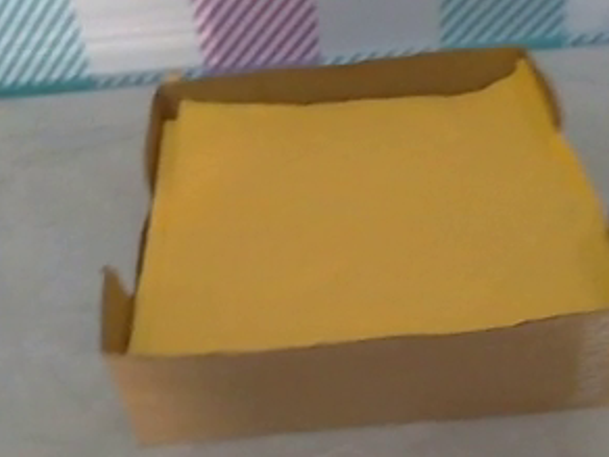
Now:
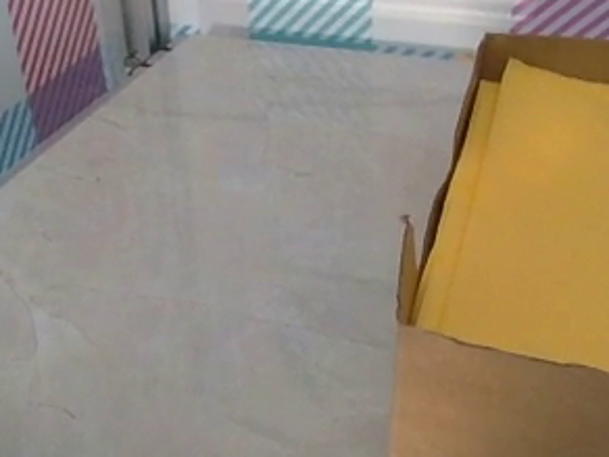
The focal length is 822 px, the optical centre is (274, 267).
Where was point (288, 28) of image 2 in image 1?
[19, 79]
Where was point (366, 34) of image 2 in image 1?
[86, 71]
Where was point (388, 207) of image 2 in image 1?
[118, 237]
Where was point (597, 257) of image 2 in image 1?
[253, 253]
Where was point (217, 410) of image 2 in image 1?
[13, 436]
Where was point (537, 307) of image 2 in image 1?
[213, 304]
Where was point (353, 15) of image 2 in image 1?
[71, 59]
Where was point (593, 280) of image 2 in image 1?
[250, 273]
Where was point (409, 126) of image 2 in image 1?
[129, 158]
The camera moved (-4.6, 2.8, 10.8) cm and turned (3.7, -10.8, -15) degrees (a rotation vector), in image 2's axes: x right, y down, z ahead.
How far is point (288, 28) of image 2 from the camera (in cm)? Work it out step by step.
Match in image 1: (19, 79)
Lens distortion: small
Corrected for the turn = (19, 79) rotated by (-3.7, 10.8, 15) degrees = (229, 102)
Shift in y = 102 - 28 = 74 px
Pixels from centre = 102 - 267 = -165 px
Depth = (focal length × move down - pixels from centre × move ahead) / shift = (822 × 2.8 - (-165) × 10.8) / 74 = (2301.6 - (-1782)) / 74 = 4083.6 / 74 = 55.2 cm
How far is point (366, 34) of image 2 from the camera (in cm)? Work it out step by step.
Match in image 1: (86, 71)
Lens distortion: small
Corrected for the turn = (86, 71) rotated by (-3.7, 10.8, 15) degrees = (292, 108)
Shift in x = 292 - 366 = -74 px
Pixels from centre = 292 - 274 = 18 px
Depth = (focal length × move right - pixels from centre × move ahead) / shift = (822 × (-4.6) - 18 × 10.8) / (-74) = (-3781.2 - 194.4) / (-74) = -3975.6 / (-74) = 53.7 cm
